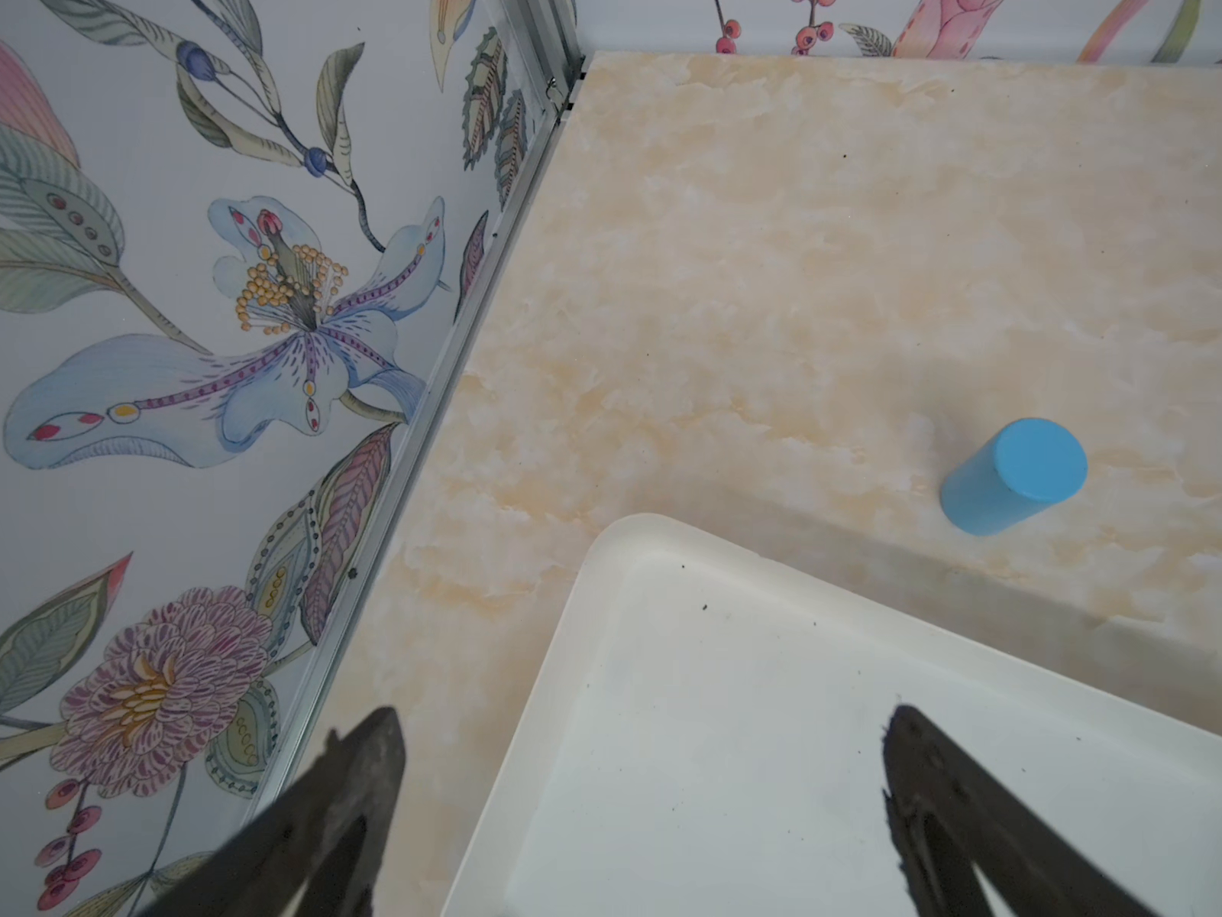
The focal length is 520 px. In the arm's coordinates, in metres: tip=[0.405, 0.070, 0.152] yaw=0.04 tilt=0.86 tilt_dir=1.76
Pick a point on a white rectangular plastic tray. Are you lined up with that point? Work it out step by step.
White rectangular plastic tray: at (687, 791)
Where the gripper would land if lowered vertically: (706, 696)
Gap right in the image ≈ -0.009 m
Gap up in the image ≈ -0.034 m
Image right, in the arm's axes = (cos(yaw), sin(yaw)) = (cos(0.04), sin(0.04)) = (0.999, 0.040)
Image up, in the arm's axes = (-sin(yaw), cos(yaw)) = (-0.040, 0.999)
Move = gap right · image right + gap up · image up = -0.009 · (0.999, 0.040) + (-0.034) · (-0.040, 0.999) = (-0.008, -0.034) m
Goal = tip + move = (0.405, 0.070) + (-0.008, -0.034) = (0.397, 0.036) m
Length of the move = √((-0.008)² + (-0.034)²) = 0.035 m
Lined up (within 0.02 m)? 0.035 ≥ 0.02, so no
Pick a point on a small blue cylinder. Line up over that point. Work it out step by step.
Small blue cylinder: at (1023, 472)
Where the gripper would land if lowered vertically: (706, 696)
Gap right in the image ≈ 0.118 m
Gap up in the image ≈ 0.069 m
Image right, in the arm's axes = (cos(yaw), sin(yaw)) = (cos(0.04), sin(0.04)) = (0.999, 0.040)
Image up, in the arm's axes = (-sin(yaw), cos(yaw)) = (-0.040, 0.999)
Move = gap right · image right + gap up · image up = 0.118 · (0.999, 0.040) + 0.069 · (-0.040, 0.999) = (0.115, 0.074) m
Goal = tip + move = (0.405, 0.070) + (0.115, 0.074) = (0.520, 0.144) m
Length of the move = √(0.115² + 0.074²) = 0.137 m
Lined up before the move (within 0.02 m)? 0.137 ≥ 0.02, so no
